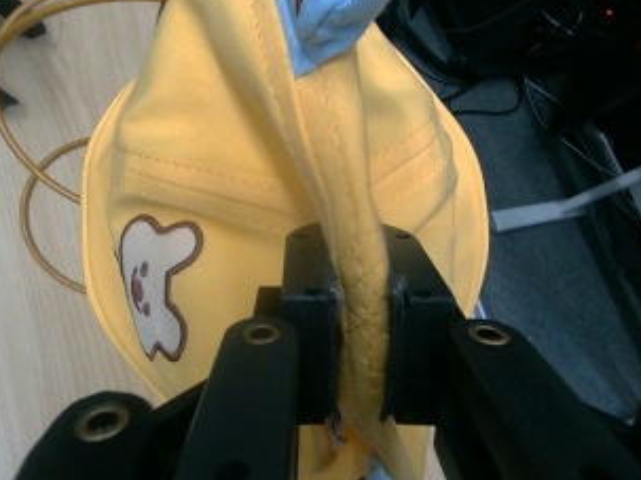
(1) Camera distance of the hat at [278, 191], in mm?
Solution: Approx. 121 millimeters
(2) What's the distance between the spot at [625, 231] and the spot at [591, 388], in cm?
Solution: Approx. 68.8 centimeters
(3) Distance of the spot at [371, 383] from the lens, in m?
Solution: Approx. 0.088 meters
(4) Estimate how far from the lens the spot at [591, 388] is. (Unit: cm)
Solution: Approx. 148.8 centimeters
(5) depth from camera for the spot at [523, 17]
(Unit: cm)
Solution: Approx. 135.2 centimeters
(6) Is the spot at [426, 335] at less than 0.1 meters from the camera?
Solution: Yes
